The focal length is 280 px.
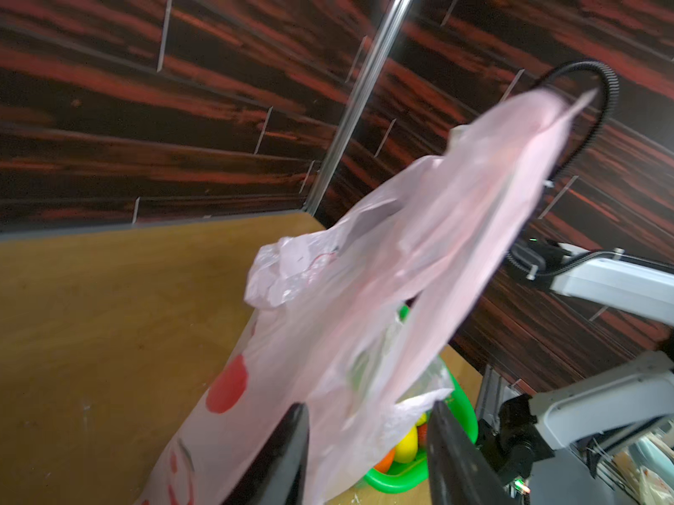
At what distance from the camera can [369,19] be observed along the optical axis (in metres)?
0.70

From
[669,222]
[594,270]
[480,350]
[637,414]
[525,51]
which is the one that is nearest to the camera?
[594,270]

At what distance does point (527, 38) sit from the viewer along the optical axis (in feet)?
1.93

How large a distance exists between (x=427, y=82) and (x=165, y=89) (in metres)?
0.59

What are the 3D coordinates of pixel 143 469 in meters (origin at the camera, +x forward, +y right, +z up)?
(0.323, -0.204, -0.217)

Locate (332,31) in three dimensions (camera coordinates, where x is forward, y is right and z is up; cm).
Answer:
(64.8, -0.5, 46.3)

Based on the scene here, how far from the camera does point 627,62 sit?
500mm

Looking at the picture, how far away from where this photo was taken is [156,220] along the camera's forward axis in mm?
642

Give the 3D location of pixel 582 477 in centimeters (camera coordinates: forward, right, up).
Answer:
(57.4, 55.5, -47.5)

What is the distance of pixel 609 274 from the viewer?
0.30m

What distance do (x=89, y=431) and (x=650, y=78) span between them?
3.293 ft

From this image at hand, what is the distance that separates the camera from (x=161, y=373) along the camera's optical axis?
1.327 feet

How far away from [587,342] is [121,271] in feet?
3.15

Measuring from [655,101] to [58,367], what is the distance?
3.345 ft

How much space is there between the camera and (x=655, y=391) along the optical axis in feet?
1.03

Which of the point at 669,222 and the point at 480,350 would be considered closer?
the point at 669,222

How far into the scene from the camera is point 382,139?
82.2 centimetres

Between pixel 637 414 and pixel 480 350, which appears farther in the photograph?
pixel 480 350

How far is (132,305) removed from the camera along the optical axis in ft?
1.51

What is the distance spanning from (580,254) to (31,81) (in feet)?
2.32

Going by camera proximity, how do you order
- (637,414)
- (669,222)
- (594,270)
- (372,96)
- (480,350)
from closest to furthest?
(594,270) < (637,414) < (669,222) < (480,350) < (372,96)

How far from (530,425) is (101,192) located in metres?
0.79

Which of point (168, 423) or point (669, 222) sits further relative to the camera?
point (669, 222)
